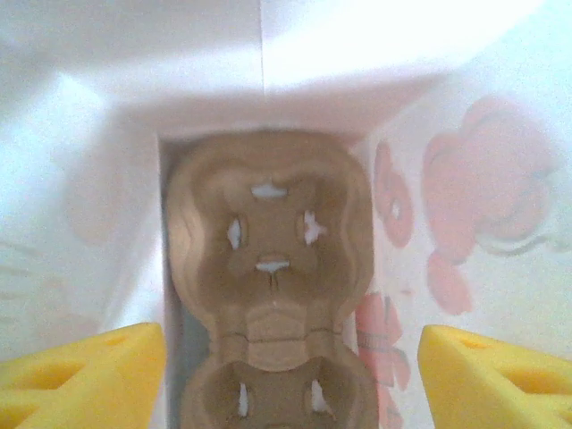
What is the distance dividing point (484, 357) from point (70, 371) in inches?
3.36

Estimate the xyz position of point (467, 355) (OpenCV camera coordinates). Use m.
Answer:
(0.038, 0.029, 0.071)

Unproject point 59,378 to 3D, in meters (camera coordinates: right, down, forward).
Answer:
(-0.047, 0.034, 0.072)

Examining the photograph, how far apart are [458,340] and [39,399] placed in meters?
0.083

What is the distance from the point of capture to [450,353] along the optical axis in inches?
3.01

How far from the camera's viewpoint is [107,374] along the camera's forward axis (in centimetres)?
6.7

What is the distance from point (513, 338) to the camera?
80 mm

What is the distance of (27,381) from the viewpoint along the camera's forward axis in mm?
66

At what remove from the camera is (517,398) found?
5.8 cm

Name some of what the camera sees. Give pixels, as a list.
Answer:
- brown pulp cup carrier [268, 258]

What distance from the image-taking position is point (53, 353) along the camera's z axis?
0.238 feet

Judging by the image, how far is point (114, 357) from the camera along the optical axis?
0.235 feet

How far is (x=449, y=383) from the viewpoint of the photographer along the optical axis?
0.077 metres

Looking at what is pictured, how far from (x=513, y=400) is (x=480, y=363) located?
0.011m
